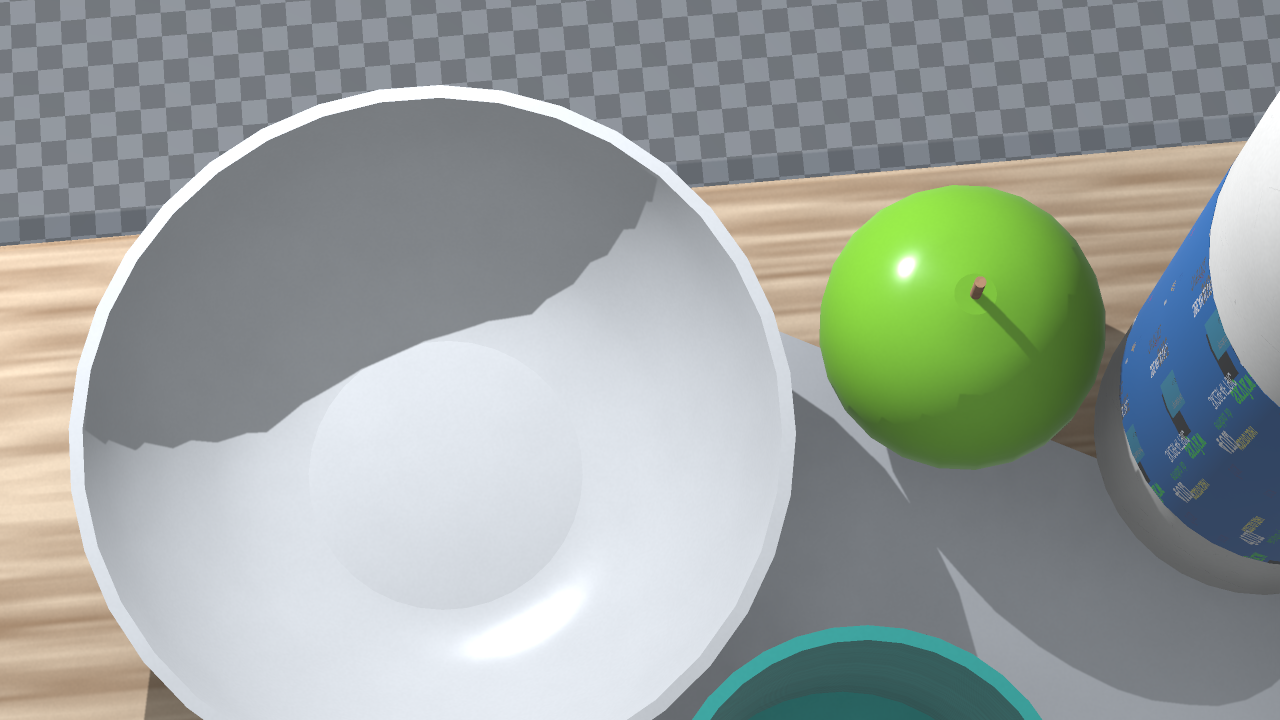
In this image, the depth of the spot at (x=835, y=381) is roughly 68.7 cm.
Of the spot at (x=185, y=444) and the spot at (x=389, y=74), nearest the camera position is the spot at (x=185, y=444).
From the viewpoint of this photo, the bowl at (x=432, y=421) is 71.4 cm away.
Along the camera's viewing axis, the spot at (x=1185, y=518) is 66.8 cm out.
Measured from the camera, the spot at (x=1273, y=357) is 54.9 cm away.
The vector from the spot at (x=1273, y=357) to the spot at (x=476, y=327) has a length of 22.7 cm.
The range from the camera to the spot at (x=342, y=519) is 70.9 cm.
